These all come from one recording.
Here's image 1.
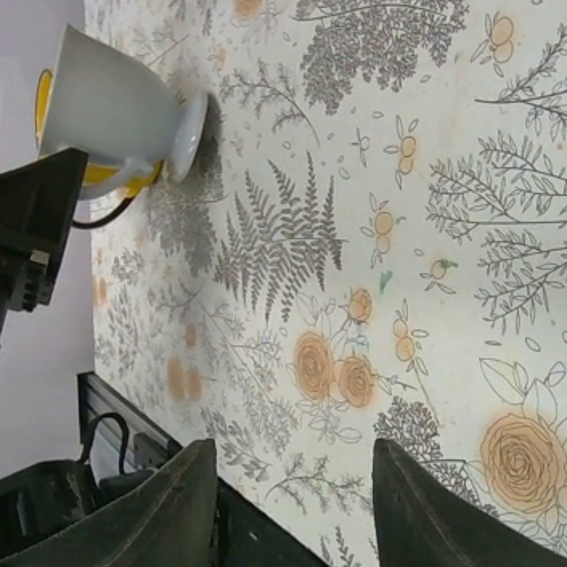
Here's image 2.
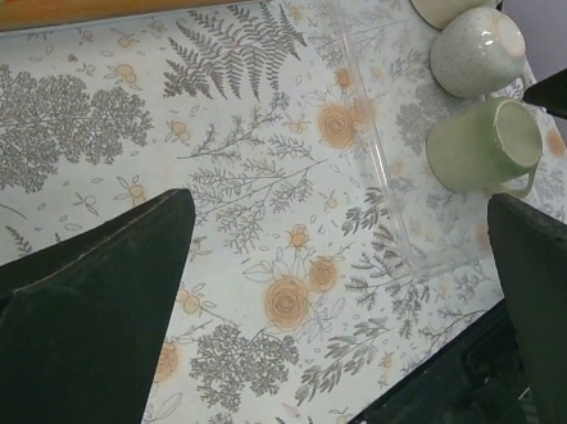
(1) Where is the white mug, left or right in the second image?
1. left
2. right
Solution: 2
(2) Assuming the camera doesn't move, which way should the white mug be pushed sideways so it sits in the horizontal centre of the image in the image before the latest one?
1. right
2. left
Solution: 1
